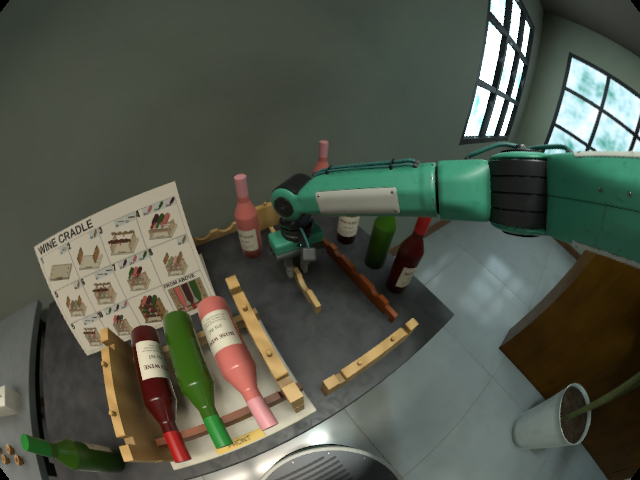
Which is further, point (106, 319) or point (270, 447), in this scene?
point (106, 319)

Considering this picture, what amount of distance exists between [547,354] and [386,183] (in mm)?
1544

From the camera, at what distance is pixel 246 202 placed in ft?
1.734

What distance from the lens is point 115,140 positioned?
0.391 meters

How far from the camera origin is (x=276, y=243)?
1.521 ft

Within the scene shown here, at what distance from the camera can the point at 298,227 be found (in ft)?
1.445

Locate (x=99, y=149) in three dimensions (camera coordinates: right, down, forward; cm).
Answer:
(-54.6, -22.4, 37.3)

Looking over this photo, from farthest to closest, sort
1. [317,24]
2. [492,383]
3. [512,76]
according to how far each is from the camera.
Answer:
[512,76] > [492,383] > [317,24]

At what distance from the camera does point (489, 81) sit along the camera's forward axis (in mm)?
1182

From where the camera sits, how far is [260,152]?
0.671 metres

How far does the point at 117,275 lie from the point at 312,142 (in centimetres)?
69.3

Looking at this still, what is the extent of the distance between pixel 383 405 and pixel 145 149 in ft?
4.601

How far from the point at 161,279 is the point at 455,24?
154.0cm

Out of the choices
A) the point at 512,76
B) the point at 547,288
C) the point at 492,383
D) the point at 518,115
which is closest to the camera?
the point at 492,383

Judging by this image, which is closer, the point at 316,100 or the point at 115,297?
the point at 115,297

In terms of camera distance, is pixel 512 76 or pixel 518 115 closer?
pixel 512 76

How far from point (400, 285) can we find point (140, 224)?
0.614 metres

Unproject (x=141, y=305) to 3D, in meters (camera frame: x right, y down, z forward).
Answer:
(-0.410, 0.150, 0.421)

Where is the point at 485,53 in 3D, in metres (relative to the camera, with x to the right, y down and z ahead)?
(1.128, -1.271, 0.966)

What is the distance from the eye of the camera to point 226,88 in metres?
0.490

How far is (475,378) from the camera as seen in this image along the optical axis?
101.9 centimetres

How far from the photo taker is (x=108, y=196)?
1.486 feet

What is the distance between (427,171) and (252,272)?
0.488 metres
